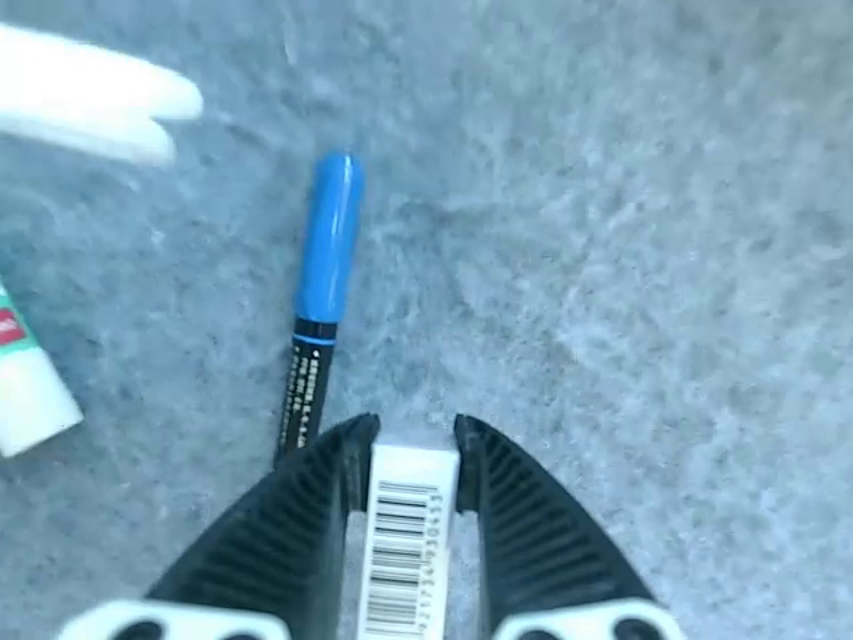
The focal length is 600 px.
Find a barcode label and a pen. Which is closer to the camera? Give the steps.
Barcode label: at (401, 535), depth ≈ 11.8 cm
Pen: at (321, 295), depth ≈ 15.5 cm
Depths: 11.8 < 15.5
Closer to the camera: barcode label
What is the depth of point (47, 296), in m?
0.162
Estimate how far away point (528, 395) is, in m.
0.168
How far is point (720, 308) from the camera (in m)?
0.166
